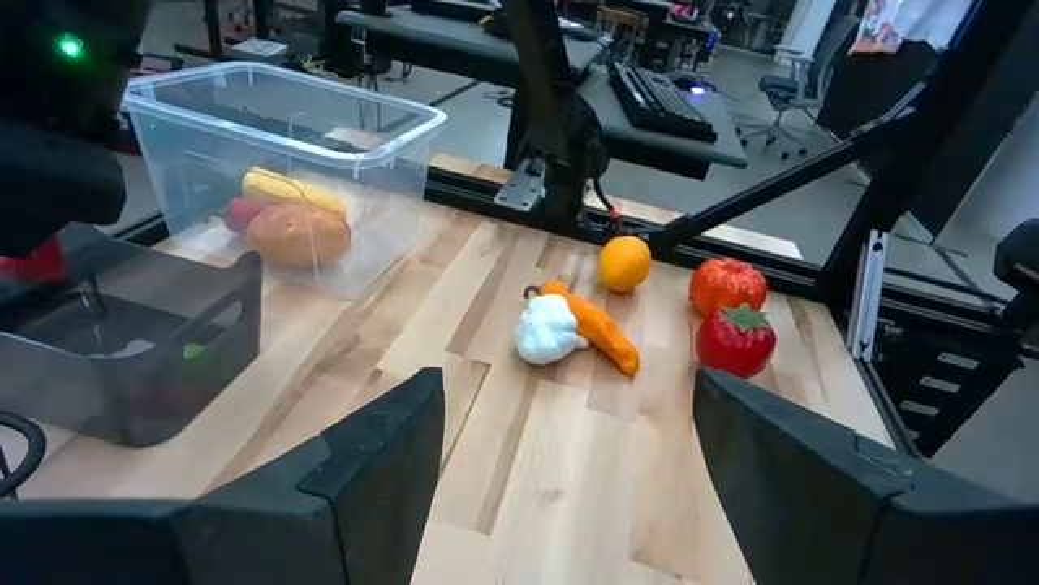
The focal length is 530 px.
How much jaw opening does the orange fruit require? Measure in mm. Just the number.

56

